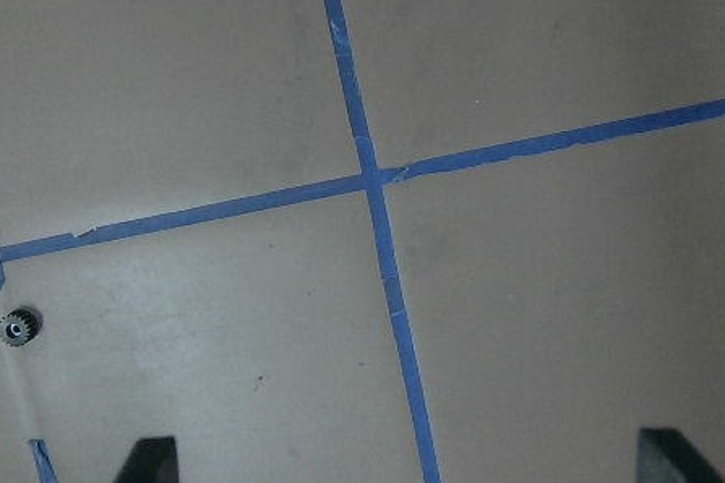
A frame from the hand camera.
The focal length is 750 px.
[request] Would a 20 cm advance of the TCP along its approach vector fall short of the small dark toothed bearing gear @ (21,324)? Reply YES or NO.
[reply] YES.
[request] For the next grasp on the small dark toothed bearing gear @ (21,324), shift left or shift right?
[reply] left
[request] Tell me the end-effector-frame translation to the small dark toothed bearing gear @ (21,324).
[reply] 21.7 cm to the left, 6.9 cm down, 30.6 cm forward.
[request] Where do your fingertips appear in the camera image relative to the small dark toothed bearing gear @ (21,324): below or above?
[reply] Below.
